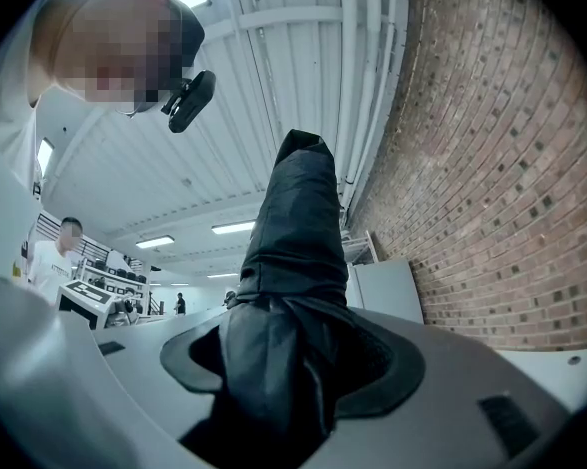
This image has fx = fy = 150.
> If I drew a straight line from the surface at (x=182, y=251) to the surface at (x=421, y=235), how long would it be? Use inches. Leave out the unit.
195.6
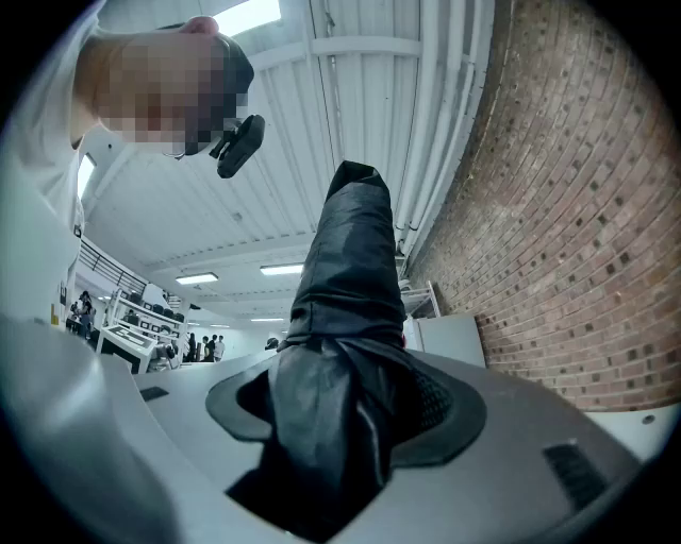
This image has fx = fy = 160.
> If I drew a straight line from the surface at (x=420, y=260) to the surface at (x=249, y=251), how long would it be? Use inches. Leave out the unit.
96.3
